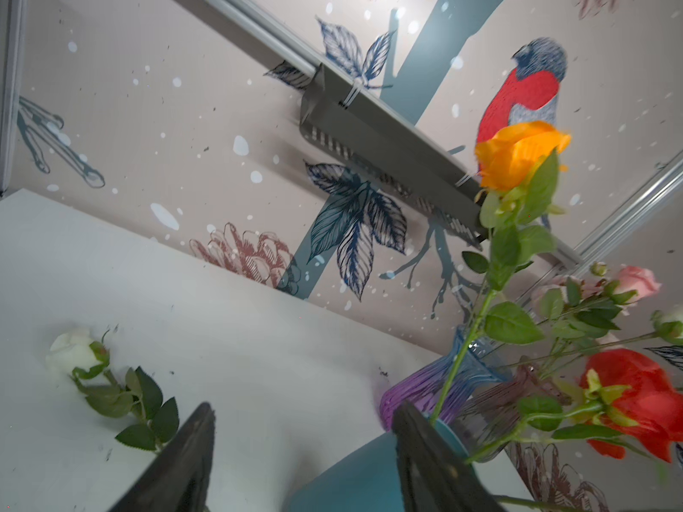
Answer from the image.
<question>Which of the two, the white rose at [72, 354] or the blue vase at [360, 486], is farther from the gripper's fingertips right now?</question>
<answer>white rose</answer>
<question>Would moving the stem at [491, 294] left or right bring it to the horizontal centre of the image?</question>
<answer>left</answer>
<question>As seen in the frame, should the blue vase at [360, 486] be carried up or down to reach the stem at [491, 294]?</question>
<answer>up</answer>
